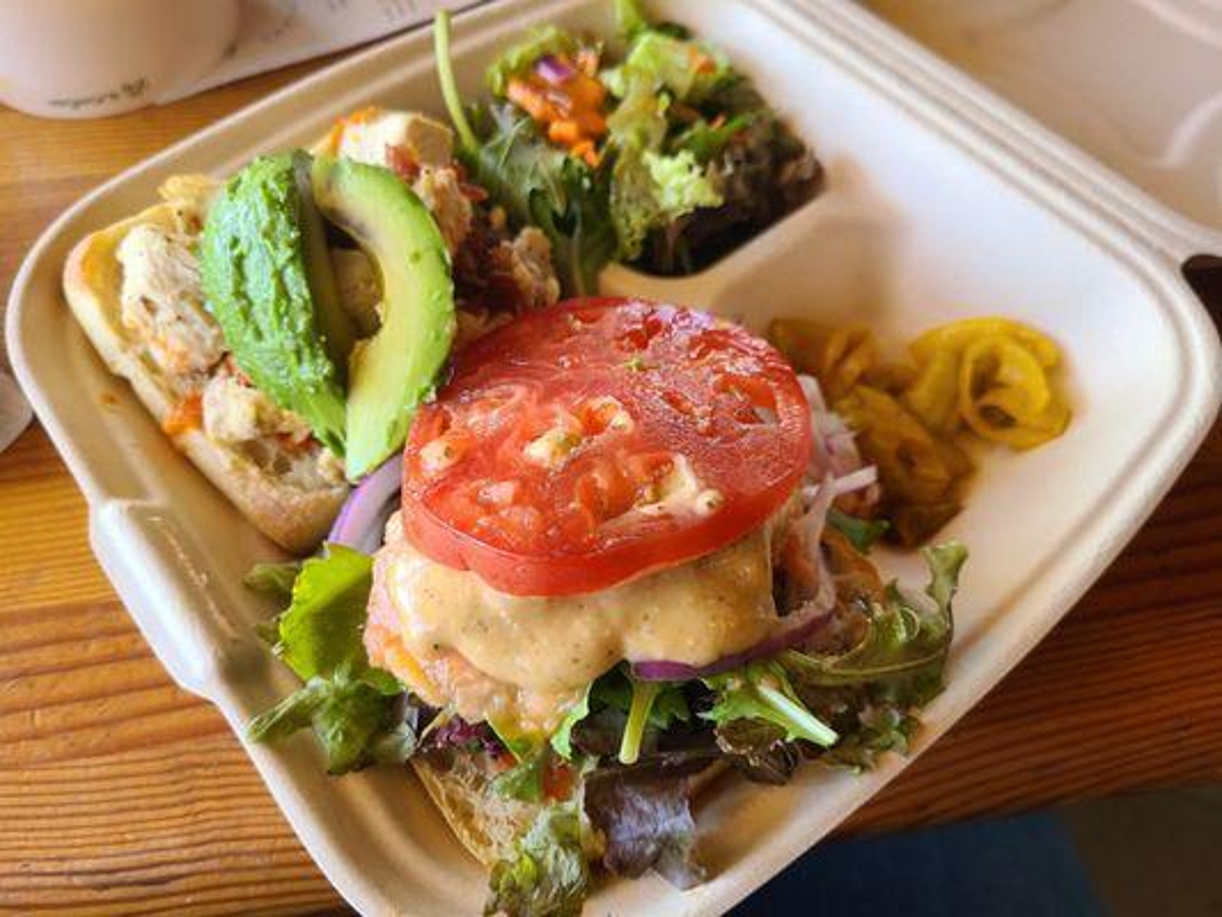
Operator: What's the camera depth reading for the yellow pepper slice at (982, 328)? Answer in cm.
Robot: 46.4 cm.
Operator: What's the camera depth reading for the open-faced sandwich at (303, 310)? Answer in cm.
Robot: 38.9 cm.
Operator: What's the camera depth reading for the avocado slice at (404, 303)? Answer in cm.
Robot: 38.9 cm.
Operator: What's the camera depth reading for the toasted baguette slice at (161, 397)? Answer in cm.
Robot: 42.6 cm.
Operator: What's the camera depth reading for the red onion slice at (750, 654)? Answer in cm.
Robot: 36.0 cm.
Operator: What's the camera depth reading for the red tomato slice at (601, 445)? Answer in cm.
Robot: 36.3 cm.
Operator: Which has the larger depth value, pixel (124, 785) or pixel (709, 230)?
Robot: Pixel (709, 230).
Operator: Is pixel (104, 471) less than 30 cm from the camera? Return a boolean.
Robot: False
